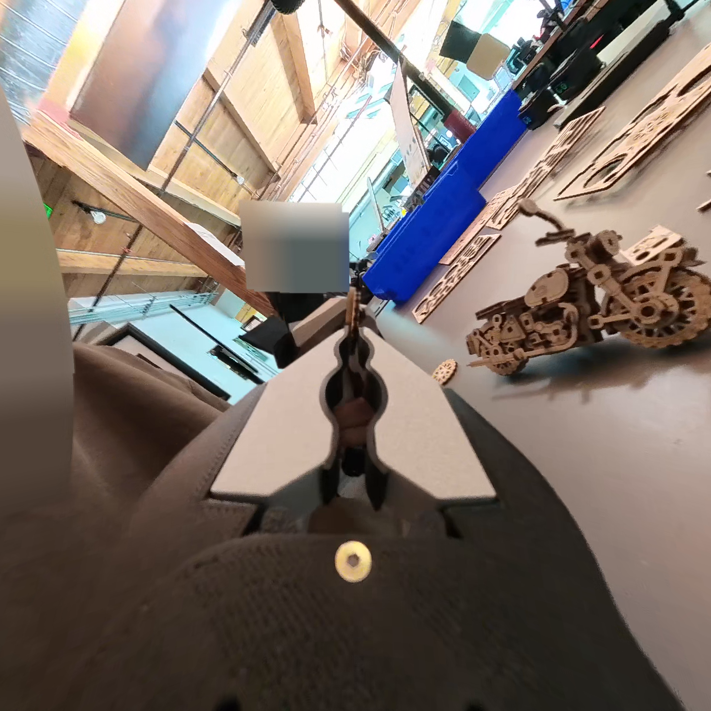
Compared to the point at 612,438, how much farther from the lens is the point at 536,9? I need it in cm.
Answer: Around 348 cm, I think.
I want to know how far the point at 70,116 is from the camera. I need it in cm.
Answer: I'd estimate 192 cm.
Given the point at 106,500 and the point at 73,580, return the one closer to the camera.
Answer: The point at 73,580 is in front.
Between the point at 169,61 and the point at 389,522, which is further from where the shot was taken?
Answer: I think the point at 169,61.
Estimate, in the real 3D scene, the distance from the point at 70,116 to the point at 536,9. I need it in cm.
Answer: Around 510 cm.
How much distance lies between the point at 106,500 and the point at 612,438, point to point? I need it in cm.
Answer: roughly 30 cm
